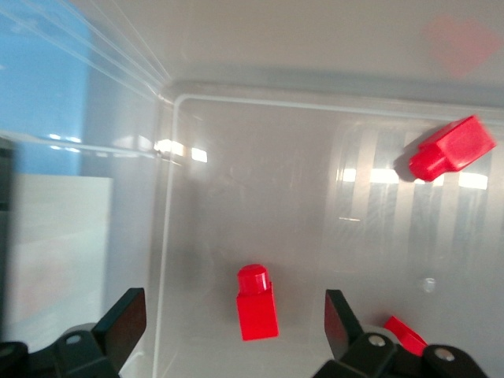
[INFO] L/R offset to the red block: Right: 1.2 cm
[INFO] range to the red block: 25.1 cm
